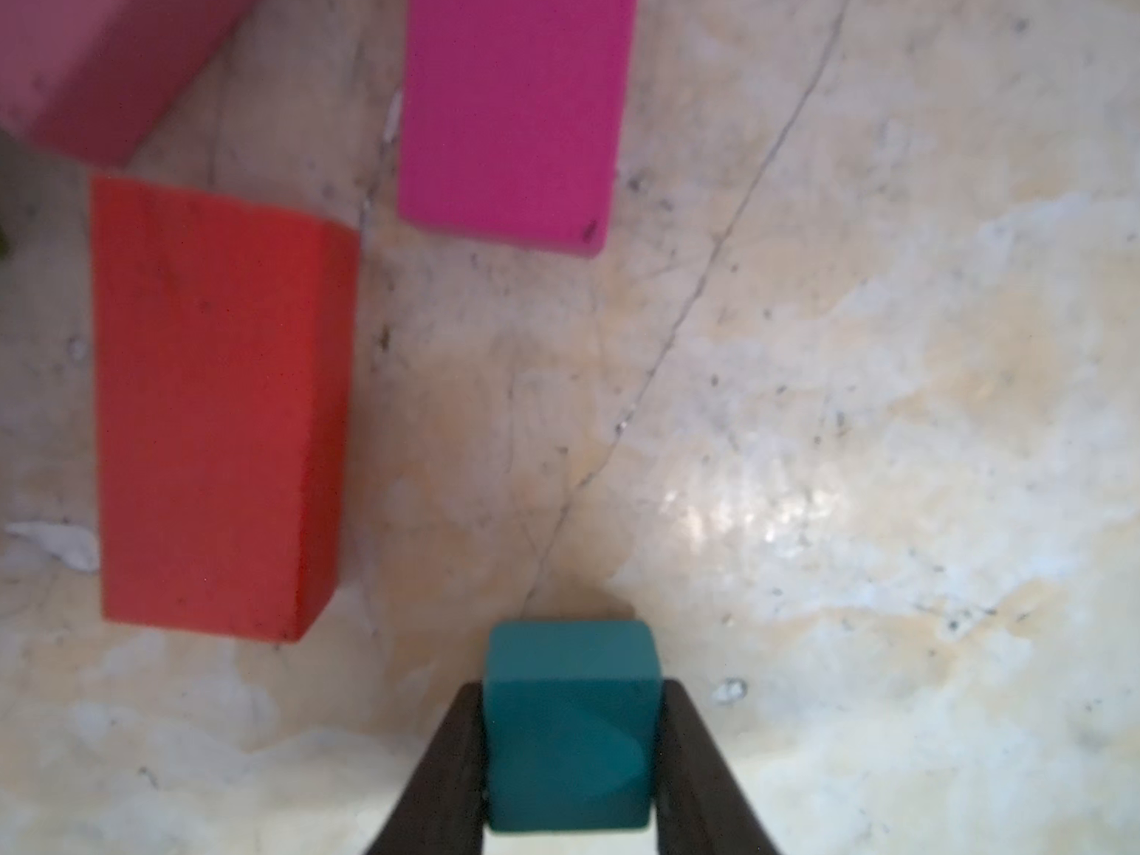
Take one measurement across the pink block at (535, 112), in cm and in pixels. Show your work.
True size ≈ 2.8 cm
Opposite edges: (404, 96), (619, 123)
Apparent size = √((619 − 404)² + (123 − 96)²) = 217 px
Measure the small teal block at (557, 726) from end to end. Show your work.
True size ≈ 2.8 cm
Opposite edges: (486, 727), (656, 725)
Apparent size = √((656 − 486)² + (727 − 725)²) = 170 px
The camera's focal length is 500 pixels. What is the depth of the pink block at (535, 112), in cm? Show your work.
Depth = focal length × true size / apparent size = 500 × 2.8 / 217 = 6.5 cm
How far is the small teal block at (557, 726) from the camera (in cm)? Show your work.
Depth = focal length × true size / apparent size = 500 × 2.8 / 170 = 8.2 cm
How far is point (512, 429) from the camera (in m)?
0.088
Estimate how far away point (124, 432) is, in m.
0.069
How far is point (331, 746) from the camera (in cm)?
9.9
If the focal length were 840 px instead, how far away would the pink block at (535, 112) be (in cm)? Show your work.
Depth = focal length × true size / apparent size = 840 × 2.8 / 217 = 10.8 cm
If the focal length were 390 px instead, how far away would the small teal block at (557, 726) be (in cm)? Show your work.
Depth = focal length × true size / apparent size = 390 × 2.8 / 170 = 6.4 cm
